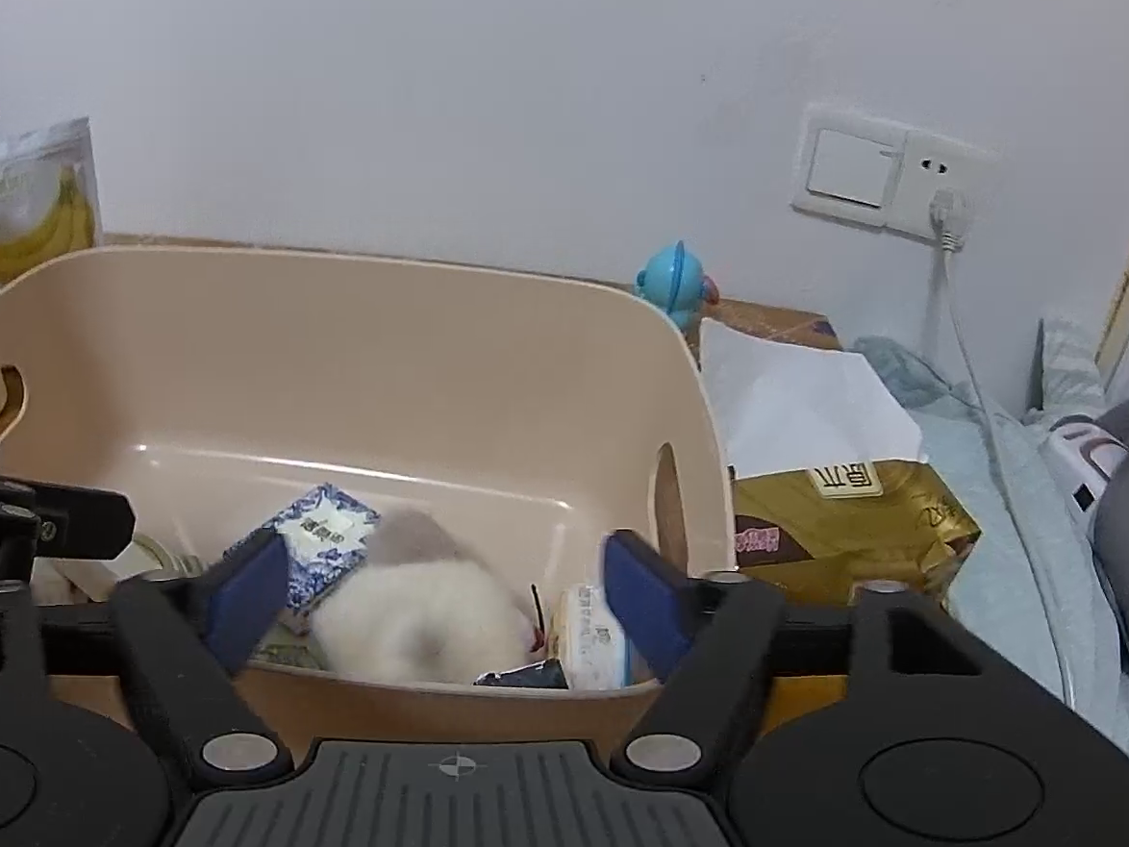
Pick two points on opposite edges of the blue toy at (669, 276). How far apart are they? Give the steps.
Real size: about 5.0 cm
Edges: (649, 259), (703, 306)
Apparent size = sqrt((703 - 649)^2 + (306 - 259)^2) = 72 px
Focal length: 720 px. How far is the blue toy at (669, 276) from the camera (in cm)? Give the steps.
Depth = focal length * real size / apparent size = 720 * 5.0 / 72 = 50.0 cm
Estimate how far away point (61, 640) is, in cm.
7.7
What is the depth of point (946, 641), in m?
0.068
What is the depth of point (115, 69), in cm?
55.4
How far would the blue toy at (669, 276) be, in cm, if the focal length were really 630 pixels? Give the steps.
Depth = focal length * real size / apparent size = 630 * 5.0 / 72 = 43.8 cm
